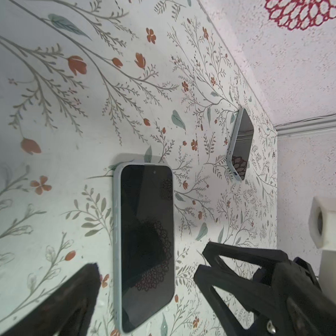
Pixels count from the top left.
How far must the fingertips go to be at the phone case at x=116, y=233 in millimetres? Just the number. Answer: 109
